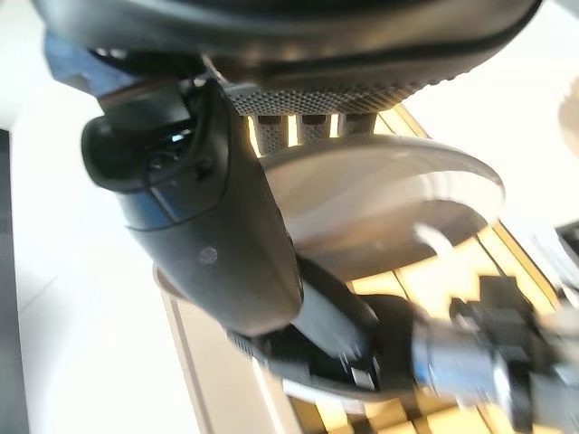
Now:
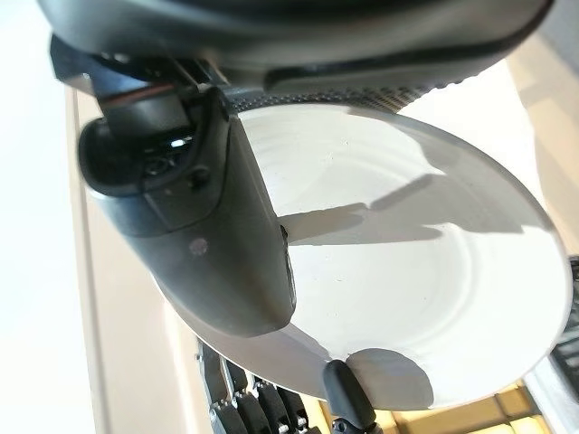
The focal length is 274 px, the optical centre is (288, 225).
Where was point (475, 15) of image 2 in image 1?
on the gripper
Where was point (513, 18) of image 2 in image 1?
on the gripper
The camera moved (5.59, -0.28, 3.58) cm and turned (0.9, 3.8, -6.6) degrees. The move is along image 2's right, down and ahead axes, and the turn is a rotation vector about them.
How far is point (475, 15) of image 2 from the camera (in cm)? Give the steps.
Match in image 1: it moves with the camera, so can't triangulate
Depth by eye: about 4.2 cm
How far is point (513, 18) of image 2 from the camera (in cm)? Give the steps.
Match in image 1: it moves with the camera, so can't triangulate
Depth by eye: about 4.4 cm
